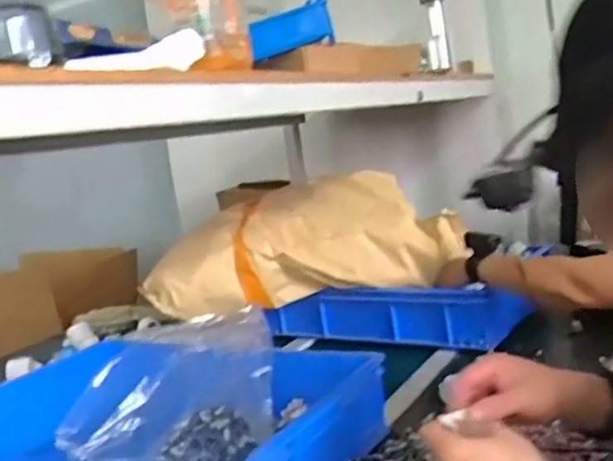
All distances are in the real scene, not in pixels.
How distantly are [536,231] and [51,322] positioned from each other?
1.759 m

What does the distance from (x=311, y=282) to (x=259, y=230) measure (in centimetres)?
15.5

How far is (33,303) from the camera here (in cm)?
250.3

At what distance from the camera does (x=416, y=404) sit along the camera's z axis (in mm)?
1314

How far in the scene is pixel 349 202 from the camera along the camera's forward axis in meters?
1.459

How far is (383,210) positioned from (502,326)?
357 mm

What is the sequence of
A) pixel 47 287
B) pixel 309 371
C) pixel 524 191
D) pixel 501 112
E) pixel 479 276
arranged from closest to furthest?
pixel 524 191 → pixel 309 371 → pixel 479 276 → pixel 501 112 → pixel 47 287

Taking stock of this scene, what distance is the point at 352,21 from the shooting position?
190.8cm

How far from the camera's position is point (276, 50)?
1.099 metres

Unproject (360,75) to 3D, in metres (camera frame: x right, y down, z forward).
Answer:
(0.102, -0.293, 1.238)

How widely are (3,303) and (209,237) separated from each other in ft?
4.940

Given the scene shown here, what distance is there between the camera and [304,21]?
1.069m

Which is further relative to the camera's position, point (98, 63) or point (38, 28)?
point (98, 63)

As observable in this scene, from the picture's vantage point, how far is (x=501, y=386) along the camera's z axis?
25.47 inches

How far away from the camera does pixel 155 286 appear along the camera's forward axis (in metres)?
1.345

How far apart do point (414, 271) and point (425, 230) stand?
0.098 metres

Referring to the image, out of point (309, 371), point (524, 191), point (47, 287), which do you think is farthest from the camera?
point (47, 287)

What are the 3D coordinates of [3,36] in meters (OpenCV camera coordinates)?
(-0.264, -0.169, 0.573)

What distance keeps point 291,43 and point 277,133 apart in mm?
1093

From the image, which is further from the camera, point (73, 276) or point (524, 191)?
point (73, 276)

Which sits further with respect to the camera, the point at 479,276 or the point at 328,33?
the point at 479,276

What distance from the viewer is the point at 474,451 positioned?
0.528 metres

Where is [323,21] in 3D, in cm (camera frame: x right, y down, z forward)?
(2.7, -33.3, 104.8)
